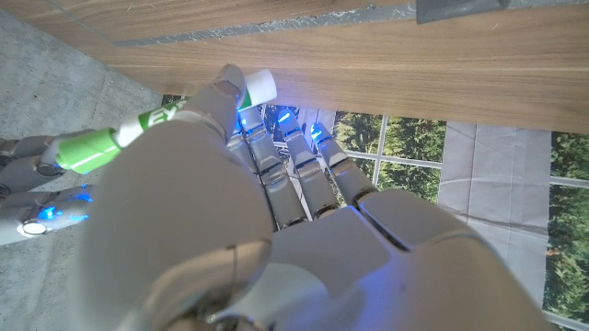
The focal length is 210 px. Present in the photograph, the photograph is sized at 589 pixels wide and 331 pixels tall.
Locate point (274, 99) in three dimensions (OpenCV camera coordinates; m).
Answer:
(-0.040, -0.172, 0.548)

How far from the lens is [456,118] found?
390mm

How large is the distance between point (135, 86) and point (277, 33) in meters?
0.696

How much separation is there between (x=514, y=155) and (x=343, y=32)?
14.53 inches

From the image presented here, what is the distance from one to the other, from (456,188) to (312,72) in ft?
1.098

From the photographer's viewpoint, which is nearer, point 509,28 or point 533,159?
point 509,28

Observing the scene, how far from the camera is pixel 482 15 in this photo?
20.0 cm

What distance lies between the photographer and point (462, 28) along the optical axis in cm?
21.8

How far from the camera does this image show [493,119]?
0.359m

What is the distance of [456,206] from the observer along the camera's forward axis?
381 mm

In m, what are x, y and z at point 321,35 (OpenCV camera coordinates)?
(0.043, -0.170, 0.281)

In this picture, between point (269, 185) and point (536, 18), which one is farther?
point (536, 18)

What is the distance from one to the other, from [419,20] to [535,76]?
0.219 metres

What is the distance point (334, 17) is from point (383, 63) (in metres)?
0.103

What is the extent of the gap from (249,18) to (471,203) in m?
0.467

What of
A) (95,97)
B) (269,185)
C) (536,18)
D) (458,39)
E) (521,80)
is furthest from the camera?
(95,97)

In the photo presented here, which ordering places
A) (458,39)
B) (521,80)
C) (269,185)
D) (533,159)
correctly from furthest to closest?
(533,159)
(521,80)
(458,39)
(269,185)

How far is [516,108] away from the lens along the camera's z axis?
0.315 metres

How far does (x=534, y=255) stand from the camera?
330 mm

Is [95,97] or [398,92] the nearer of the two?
[398,92]

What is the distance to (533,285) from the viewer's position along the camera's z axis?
12.78 inches

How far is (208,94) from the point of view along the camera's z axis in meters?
0.093

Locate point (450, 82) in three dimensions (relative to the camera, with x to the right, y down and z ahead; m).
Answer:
(0.234, -0.118, 0.300)
